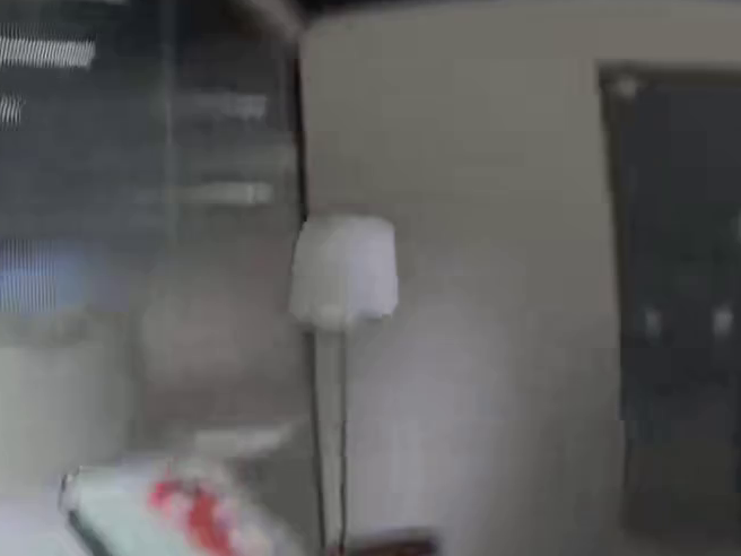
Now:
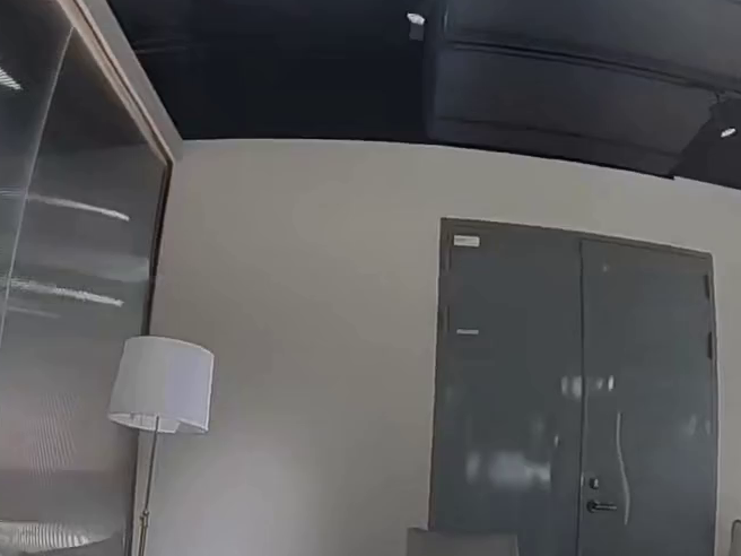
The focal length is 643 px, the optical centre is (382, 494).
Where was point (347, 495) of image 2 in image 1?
[536, 361]
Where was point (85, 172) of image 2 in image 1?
[219, 64]
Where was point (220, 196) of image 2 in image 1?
[358, 67]
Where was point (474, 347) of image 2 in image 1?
[649, 197]
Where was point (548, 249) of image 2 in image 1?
[710, 88]
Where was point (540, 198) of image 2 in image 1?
[693, 35]
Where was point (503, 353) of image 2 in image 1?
[679, 201]
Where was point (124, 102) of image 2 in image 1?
out of view
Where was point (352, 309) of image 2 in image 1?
[517, 168]
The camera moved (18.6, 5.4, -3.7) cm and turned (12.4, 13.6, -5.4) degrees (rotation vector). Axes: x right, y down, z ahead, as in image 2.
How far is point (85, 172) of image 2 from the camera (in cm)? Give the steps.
Same point in image 1: (219, 64)
Lens distortion: too large to triangulate
Estimated depth ≈ 207.1 cm
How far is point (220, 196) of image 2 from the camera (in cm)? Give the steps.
Same point in image 1: (358, 67)
Lens distortion: too large to triangulate
Estimated depth ≈ 292.5 cm
